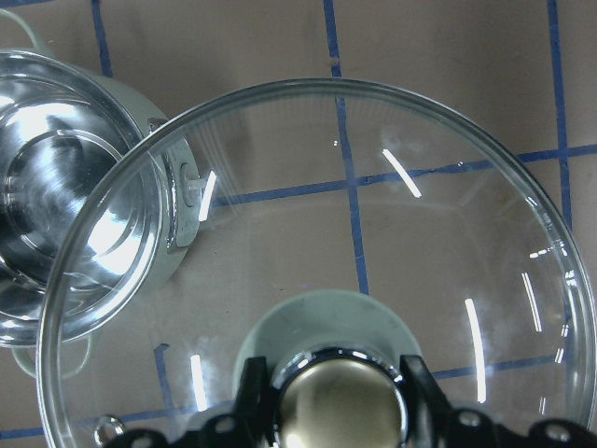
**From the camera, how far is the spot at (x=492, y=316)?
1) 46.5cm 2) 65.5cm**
1) 46.5cm

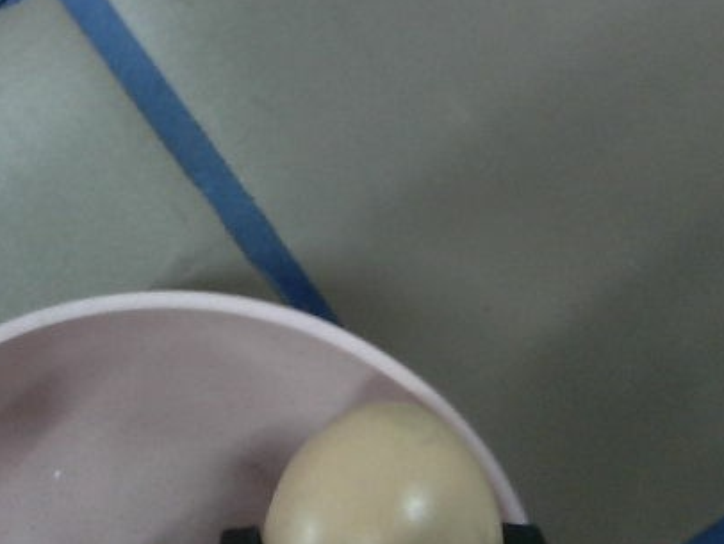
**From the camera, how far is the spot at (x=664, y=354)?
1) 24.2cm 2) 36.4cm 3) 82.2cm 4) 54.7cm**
1) 24.2cm

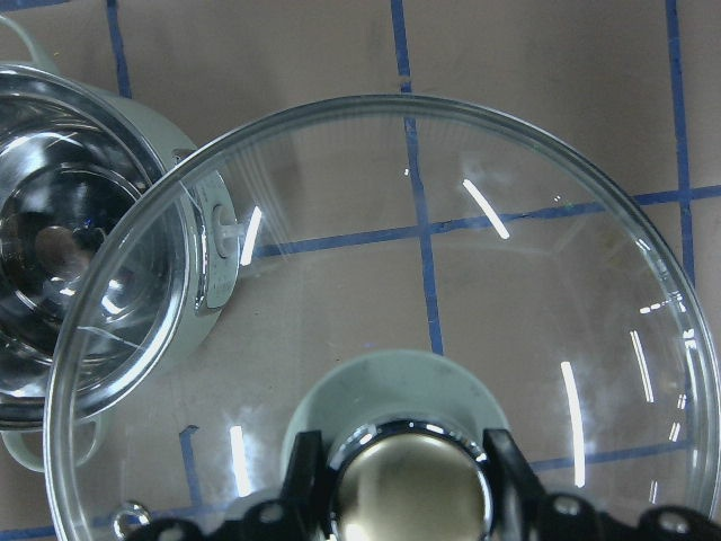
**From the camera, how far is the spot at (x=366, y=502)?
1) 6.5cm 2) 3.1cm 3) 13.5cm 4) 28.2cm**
3) 13.5cm

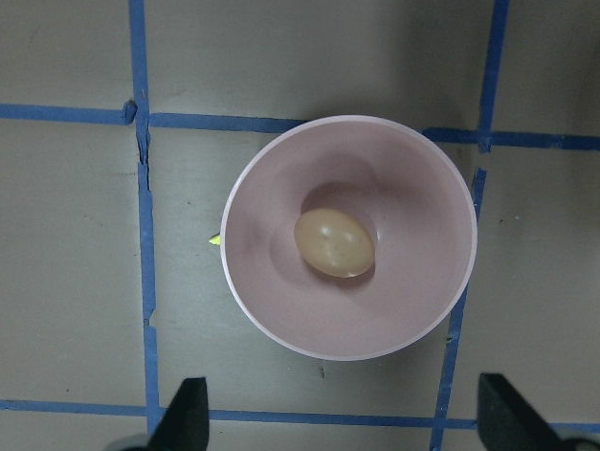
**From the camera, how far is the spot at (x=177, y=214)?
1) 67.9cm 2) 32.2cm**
2) 32.2cm

